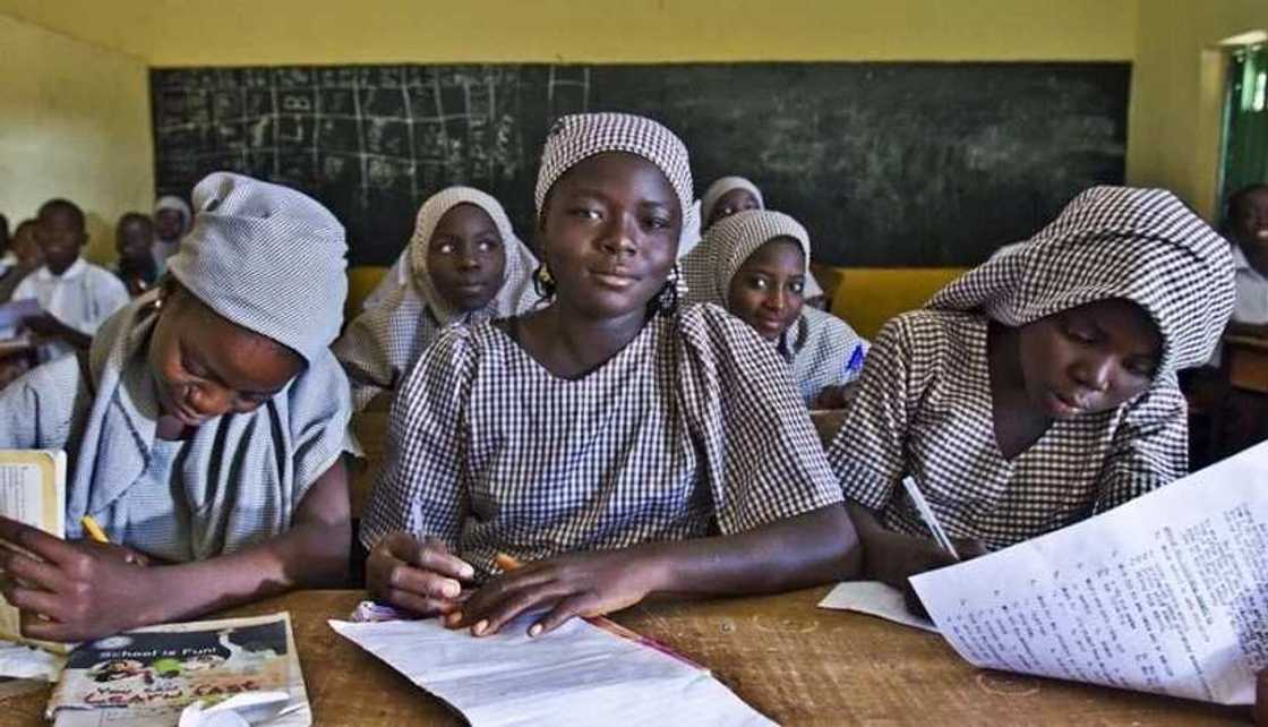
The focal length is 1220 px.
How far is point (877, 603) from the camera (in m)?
1.274
